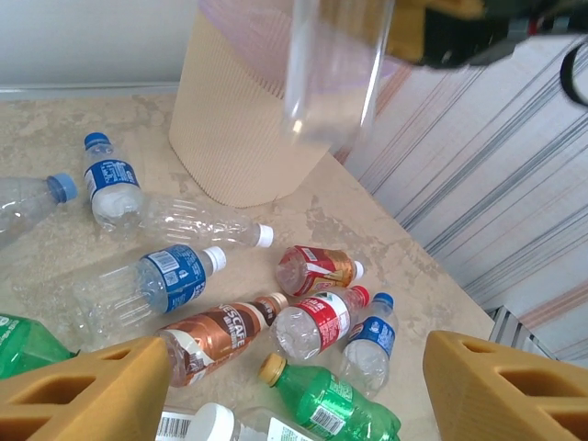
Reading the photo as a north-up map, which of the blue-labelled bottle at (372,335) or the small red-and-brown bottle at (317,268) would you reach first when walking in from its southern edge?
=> The blue-labelled bottle.
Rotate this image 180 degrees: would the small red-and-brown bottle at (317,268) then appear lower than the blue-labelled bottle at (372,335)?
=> Yes.
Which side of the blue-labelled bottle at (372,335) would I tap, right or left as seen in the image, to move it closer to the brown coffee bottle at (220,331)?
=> Right.
